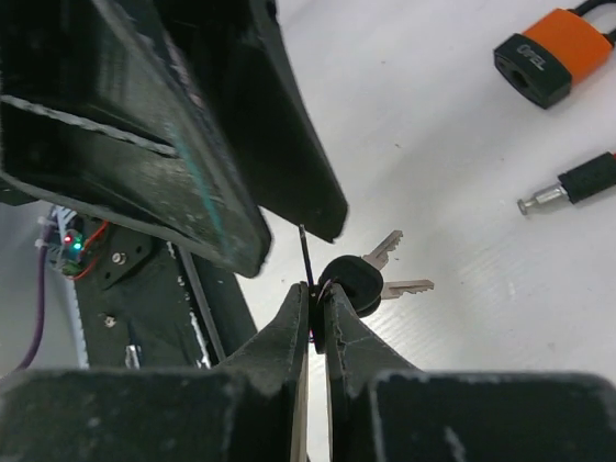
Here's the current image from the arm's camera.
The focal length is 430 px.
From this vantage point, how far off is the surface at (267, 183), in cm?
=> 15.0 cm.
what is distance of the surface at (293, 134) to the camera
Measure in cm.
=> 14.0 cm.
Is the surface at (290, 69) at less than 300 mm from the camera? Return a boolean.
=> True
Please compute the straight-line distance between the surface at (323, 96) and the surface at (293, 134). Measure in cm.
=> 19.7 cm.
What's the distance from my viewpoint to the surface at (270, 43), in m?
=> 0.143 m.
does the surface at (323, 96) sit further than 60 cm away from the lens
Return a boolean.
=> False
